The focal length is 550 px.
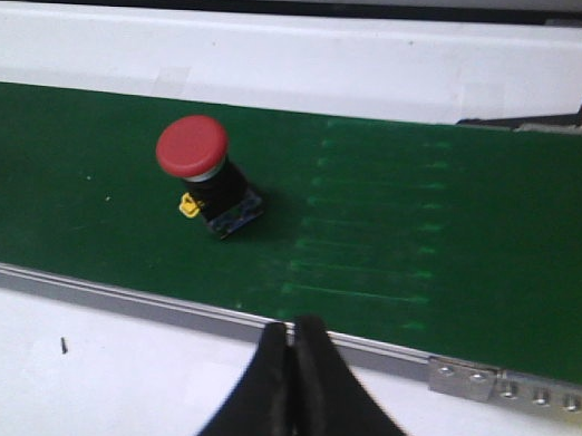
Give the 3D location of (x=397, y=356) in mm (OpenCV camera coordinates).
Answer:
(57, 74, 296)

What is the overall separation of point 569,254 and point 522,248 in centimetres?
2.3

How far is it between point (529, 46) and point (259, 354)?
440 mm

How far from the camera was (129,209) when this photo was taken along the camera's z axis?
0.363 metres

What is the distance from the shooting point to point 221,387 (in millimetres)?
368

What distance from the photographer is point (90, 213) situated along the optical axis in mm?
367

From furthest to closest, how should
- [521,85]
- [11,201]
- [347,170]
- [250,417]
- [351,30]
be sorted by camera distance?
1. [351,30]
2. [521,85]
3. [11,201]
4. [347,170]
5. [250,417]

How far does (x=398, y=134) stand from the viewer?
351 mm

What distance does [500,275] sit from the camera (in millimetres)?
296

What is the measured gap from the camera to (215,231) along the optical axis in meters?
0.328

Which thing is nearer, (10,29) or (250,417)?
(250,417)

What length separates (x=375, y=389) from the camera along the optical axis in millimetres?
349

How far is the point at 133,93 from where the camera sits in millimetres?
513

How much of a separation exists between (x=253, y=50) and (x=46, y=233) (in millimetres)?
254

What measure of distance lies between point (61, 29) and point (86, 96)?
0.207 m

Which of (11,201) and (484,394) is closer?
(484,394)

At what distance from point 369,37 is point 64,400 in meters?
0.381

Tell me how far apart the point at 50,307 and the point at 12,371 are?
2.01 inches

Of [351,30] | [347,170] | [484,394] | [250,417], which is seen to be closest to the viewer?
[250,417]

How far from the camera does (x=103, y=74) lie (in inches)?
20.94

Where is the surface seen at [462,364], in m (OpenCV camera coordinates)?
(0.086, 0.074, 0.280)

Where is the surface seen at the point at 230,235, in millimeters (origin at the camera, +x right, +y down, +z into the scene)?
(-37, 11, 338)

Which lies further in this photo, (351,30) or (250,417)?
(351,30)
